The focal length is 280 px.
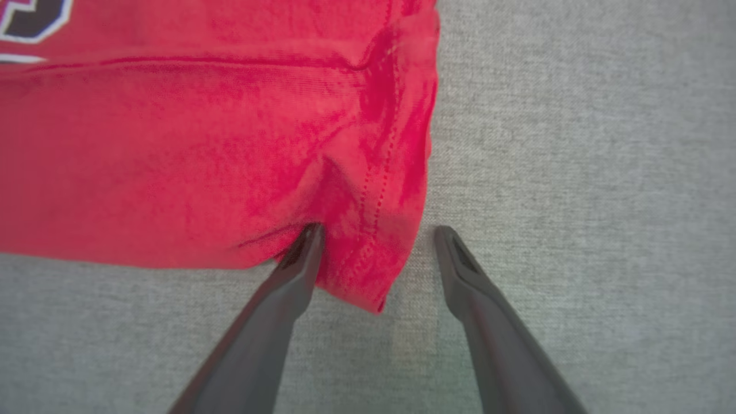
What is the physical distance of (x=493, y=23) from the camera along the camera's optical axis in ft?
0.317

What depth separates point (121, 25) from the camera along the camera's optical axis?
0.097m

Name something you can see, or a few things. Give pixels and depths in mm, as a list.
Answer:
- garment [173, 144]: 97 mm

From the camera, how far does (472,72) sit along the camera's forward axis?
0.314ft

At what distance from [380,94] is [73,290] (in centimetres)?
13.1

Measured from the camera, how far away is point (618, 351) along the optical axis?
0.308ft

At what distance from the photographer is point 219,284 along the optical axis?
0.097 m

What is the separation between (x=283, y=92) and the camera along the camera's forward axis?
9.7 centimetres

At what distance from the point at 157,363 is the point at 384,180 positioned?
0.103 m

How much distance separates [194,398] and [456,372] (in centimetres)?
8.0

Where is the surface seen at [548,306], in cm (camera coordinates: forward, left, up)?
(9.4, -6.1, -3.4)

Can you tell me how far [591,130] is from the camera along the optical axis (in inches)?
3.73

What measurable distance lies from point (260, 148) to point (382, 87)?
0.152 ft

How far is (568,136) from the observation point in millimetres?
95

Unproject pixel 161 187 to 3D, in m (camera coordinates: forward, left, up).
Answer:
(0.098, 0.072, 0.007)
